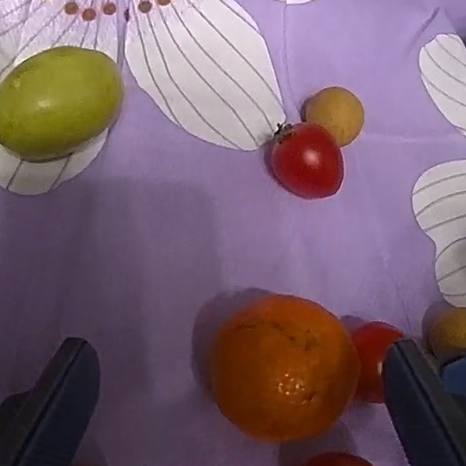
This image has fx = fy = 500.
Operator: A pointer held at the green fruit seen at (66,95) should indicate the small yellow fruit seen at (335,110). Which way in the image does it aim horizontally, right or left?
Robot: Right.
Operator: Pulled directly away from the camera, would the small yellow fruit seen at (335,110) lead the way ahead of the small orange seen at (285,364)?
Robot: Yes.
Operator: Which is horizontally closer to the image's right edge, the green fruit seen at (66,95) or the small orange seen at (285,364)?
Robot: The small orange.
